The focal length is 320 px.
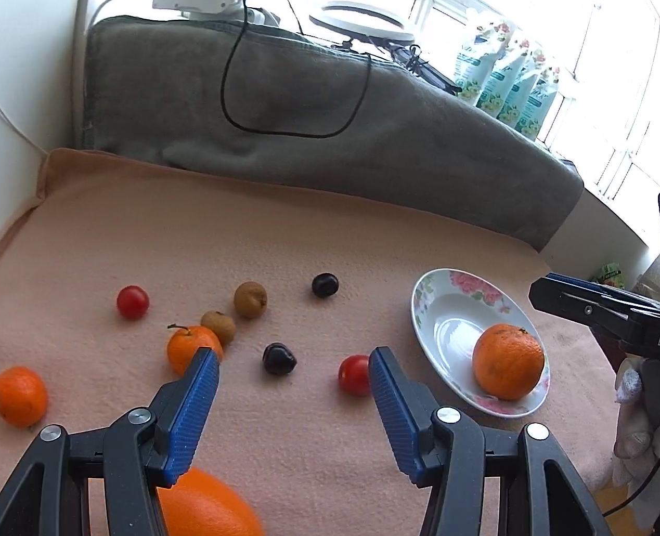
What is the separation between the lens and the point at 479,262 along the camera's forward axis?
0.437 m

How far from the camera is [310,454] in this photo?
17.8cm

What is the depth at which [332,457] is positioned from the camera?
0.181 m

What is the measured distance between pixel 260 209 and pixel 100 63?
0.277 metres

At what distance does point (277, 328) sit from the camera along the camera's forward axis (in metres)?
0.251

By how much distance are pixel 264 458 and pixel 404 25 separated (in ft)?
2.674

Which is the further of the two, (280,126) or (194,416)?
(280,126)

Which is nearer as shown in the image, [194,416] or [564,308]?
[194,416]

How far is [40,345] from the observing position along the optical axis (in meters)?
0.153

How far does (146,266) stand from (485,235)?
50.4 centimetres

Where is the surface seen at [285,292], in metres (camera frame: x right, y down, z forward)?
(-0.039, 0.022, 0.281)

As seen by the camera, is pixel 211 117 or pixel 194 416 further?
pixel 211 117

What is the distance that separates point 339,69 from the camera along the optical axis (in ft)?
1.027

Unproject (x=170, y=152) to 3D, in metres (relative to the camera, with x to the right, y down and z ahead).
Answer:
(-0.195, -0.146, 0.344)

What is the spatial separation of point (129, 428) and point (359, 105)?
35.9 cm

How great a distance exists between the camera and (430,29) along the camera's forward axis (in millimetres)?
895

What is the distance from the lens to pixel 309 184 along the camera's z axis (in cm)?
39.0

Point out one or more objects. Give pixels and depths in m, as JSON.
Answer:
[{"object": "grey blanket", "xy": [300, 161], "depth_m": 0.364}, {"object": "dark cherry", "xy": [280, 358], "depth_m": 0.212}, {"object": "red tomato", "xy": [353, 375], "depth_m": 0.214}]
